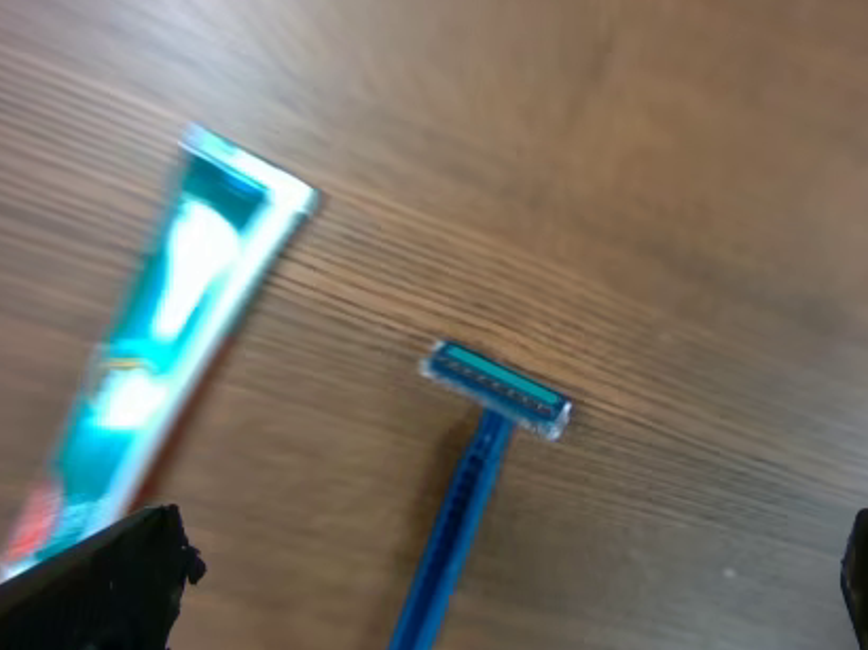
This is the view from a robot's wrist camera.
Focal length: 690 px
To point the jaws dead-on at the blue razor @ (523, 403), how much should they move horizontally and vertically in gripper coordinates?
It's 0.3 cm to the right and 4.2 cm down.

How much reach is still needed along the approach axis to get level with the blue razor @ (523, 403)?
9.5 cm from the fingertips.

